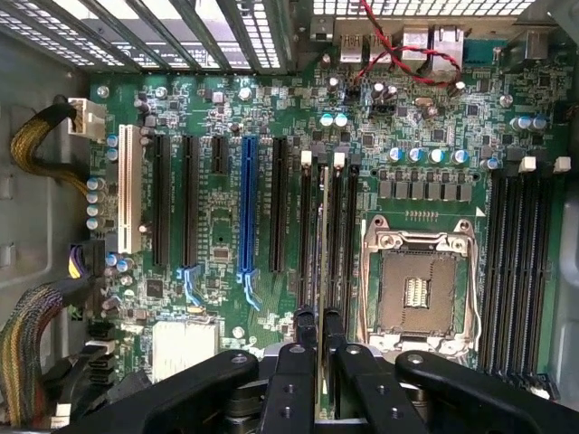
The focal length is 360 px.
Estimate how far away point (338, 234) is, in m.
0.238
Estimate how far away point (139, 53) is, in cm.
21.2
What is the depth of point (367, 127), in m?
0.235
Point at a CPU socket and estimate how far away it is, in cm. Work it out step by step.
Pixel: (416, 288)
Opposite edges: (361, 283), (476, 288)
Size in pixels = sqrt((476 - 361)^2 + (288 - 283)^2) = 115 px
Actual size: about 7.6 cm
Distance from the camera = focal length * actual size / size in pixels = 360 * 7.6 / 115 = 23.8 cm
